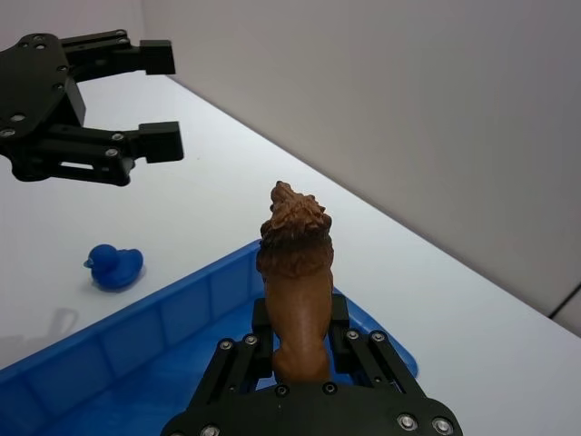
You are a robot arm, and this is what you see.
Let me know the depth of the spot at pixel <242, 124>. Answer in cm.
68.1 cm
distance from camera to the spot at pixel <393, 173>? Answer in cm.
49.4 cm
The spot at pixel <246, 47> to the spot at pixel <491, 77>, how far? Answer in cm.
40.4 cm
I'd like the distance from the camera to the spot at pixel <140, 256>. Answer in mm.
377 mm
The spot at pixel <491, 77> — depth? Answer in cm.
36.4 cm
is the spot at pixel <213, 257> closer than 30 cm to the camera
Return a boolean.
false
